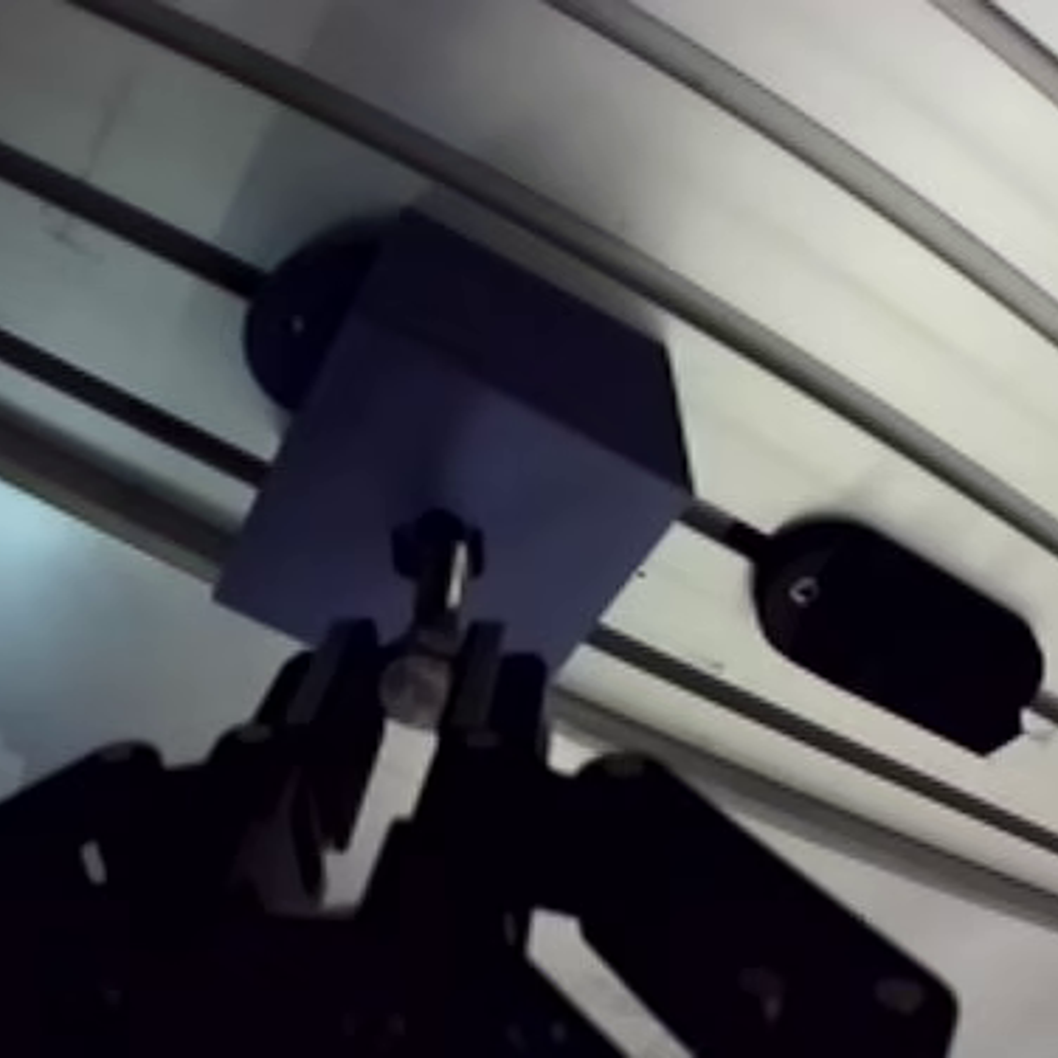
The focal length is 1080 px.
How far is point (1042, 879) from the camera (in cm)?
40.0
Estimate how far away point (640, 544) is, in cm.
21.6
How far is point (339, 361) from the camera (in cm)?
19.0
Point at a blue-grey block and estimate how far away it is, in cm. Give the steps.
Position in the image: (491, 406)
Edge pixels: (304, 401), (636, 567)
Size in pixels = √((636 − 304)² + (567 − 401)²) = 371 px
True size ≈ 7.3 cm
Depth = focal length × true size ÷ size in pixels = 1080 × 7.3 ÷ 371 = 21.3 cm
